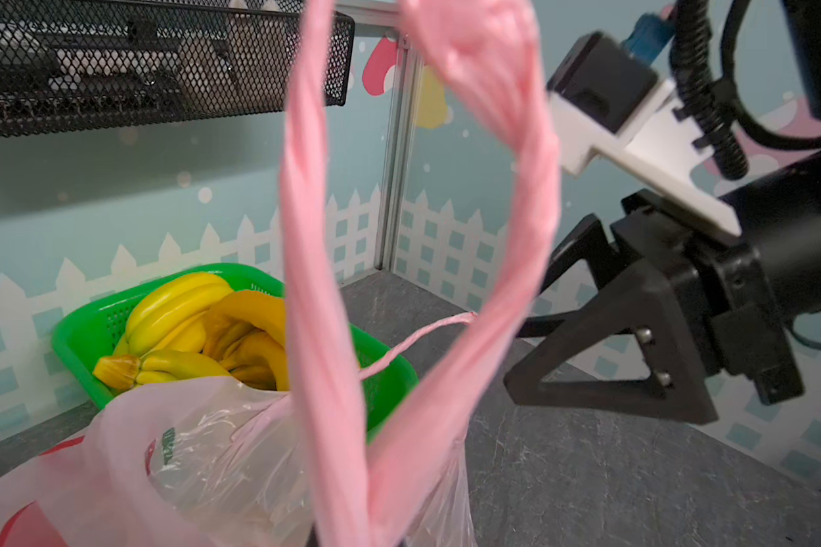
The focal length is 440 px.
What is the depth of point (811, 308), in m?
0.167
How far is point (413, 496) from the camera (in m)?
0.068
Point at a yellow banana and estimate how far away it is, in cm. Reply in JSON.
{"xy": [173, 289], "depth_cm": 54.4}
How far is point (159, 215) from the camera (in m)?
0.569
